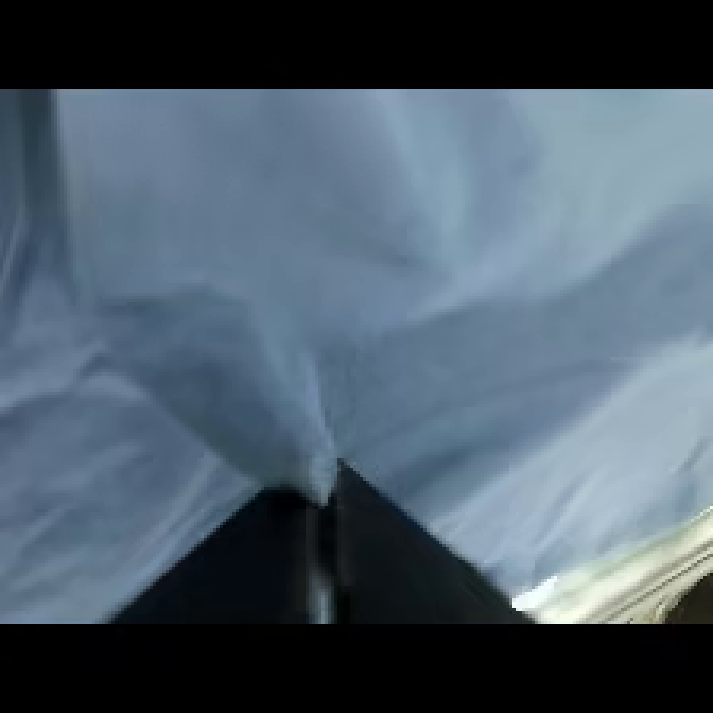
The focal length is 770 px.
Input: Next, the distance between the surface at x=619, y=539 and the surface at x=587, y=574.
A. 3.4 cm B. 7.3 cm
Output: A
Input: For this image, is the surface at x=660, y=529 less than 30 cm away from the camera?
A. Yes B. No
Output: B
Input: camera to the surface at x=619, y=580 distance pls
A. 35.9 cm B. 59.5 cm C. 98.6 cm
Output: B
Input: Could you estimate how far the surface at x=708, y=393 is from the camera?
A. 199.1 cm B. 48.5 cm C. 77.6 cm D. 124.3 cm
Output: B
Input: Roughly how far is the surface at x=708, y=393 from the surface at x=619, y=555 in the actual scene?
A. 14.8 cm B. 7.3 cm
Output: A
